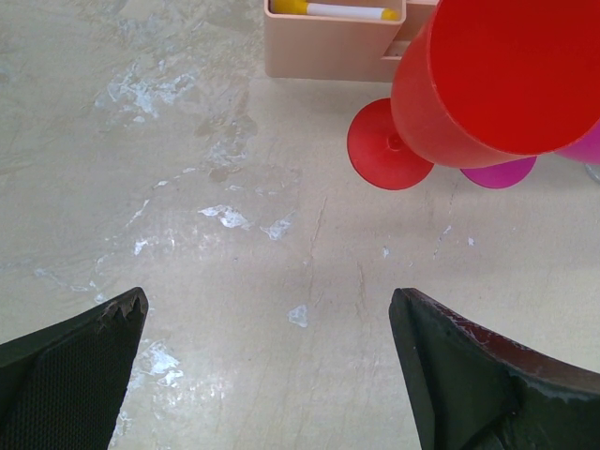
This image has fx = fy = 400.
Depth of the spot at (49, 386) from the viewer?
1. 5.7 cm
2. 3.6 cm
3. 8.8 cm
3. 8.8 cm

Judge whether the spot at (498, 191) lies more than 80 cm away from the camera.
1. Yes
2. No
2. No

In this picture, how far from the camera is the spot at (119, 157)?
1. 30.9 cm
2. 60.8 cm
1. 30.9 cm

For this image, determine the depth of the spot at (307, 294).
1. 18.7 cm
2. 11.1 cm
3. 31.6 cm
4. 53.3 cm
3. 31.6 cm

